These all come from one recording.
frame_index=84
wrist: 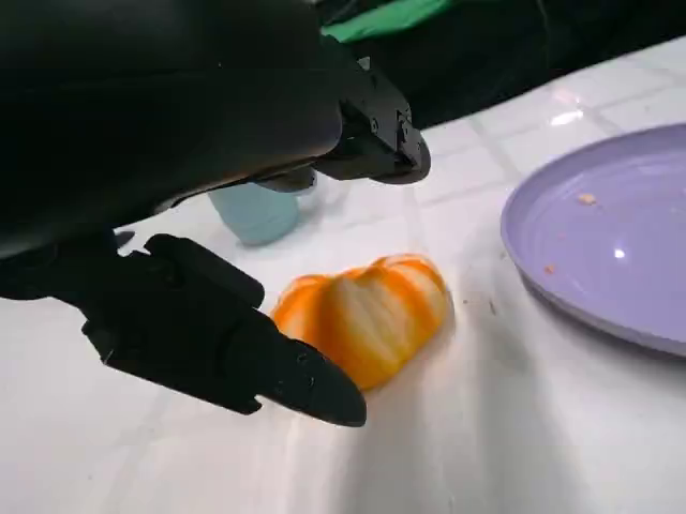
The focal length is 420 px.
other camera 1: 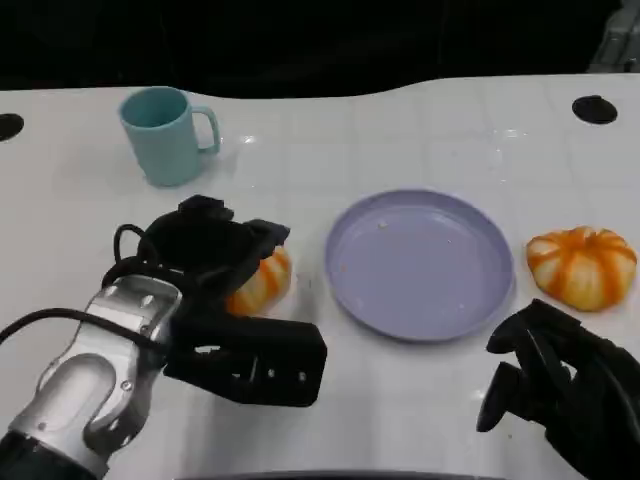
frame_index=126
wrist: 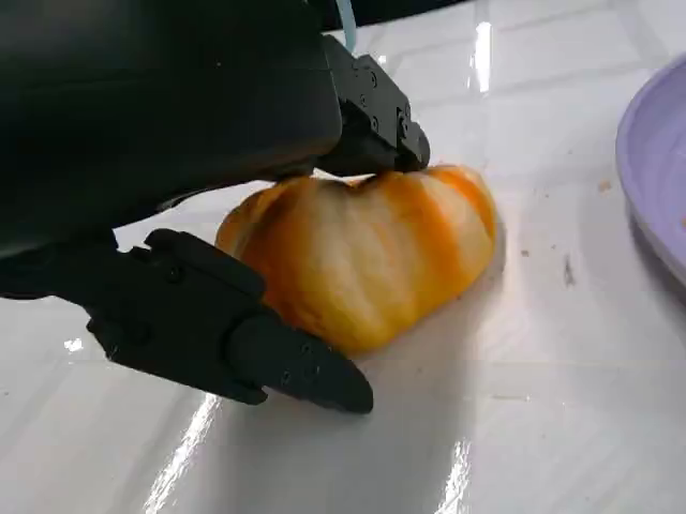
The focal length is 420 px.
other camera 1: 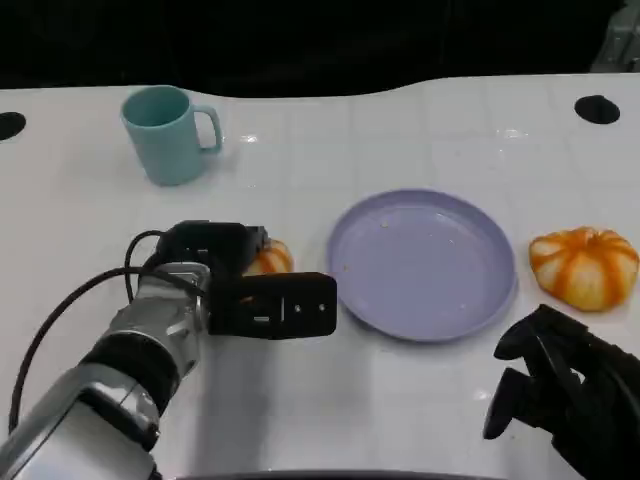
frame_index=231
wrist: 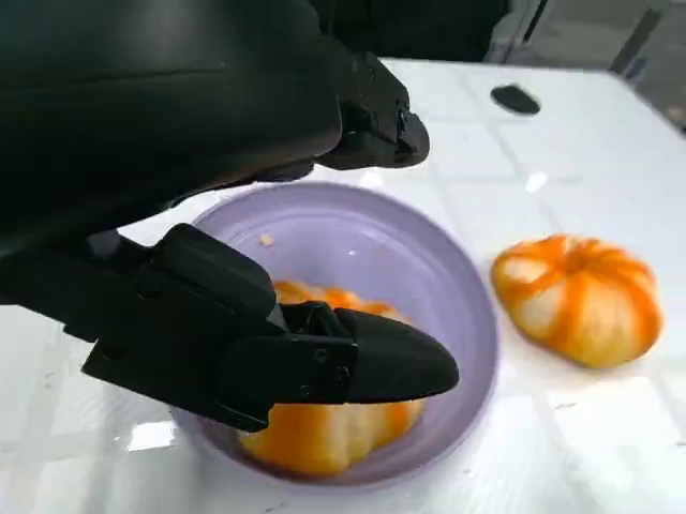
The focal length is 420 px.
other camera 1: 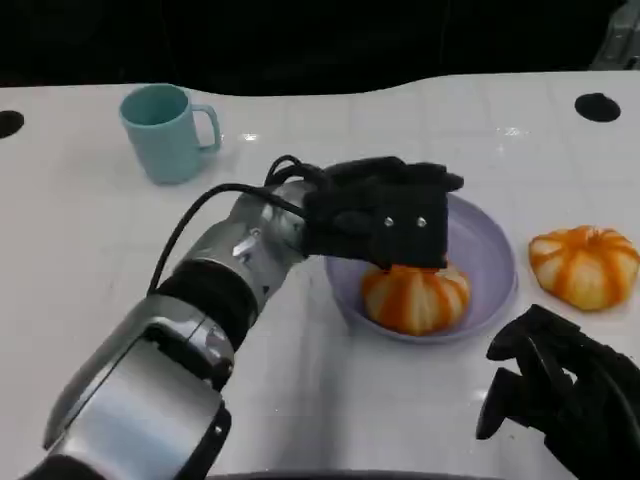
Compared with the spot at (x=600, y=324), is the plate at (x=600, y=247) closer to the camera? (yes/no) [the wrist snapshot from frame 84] No
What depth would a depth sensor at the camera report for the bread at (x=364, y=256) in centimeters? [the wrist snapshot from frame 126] It's about 12.5cm away.
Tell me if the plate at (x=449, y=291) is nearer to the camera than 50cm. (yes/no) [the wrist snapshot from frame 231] Yes
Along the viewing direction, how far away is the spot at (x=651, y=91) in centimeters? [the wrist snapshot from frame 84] I'd say 38.9cm.
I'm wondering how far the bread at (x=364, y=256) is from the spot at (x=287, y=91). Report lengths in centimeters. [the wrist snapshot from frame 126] 5.9cm
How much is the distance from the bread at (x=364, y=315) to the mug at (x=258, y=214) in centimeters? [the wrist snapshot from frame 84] About 20.5cm, straight-line.
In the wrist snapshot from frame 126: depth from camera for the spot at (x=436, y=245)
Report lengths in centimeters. 13.3cm.
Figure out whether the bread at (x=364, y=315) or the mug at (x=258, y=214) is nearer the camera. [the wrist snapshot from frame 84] It looks like the bread is nearer.
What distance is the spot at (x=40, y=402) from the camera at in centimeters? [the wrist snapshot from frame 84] 31.6cm, roughly.
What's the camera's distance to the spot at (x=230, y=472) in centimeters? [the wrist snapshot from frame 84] The camera is 21.1cm from the spot at (x=230, y=472).
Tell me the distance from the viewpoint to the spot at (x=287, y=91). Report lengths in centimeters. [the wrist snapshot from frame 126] Approximately 7.7cm.
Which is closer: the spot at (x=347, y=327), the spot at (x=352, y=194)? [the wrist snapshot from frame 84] The spot at (x=347, y=327) is the nearer one.
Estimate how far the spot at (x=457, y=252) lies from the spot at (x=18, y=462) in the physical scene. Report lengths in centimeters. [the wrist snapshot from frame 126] Straight line: 18.6cm.
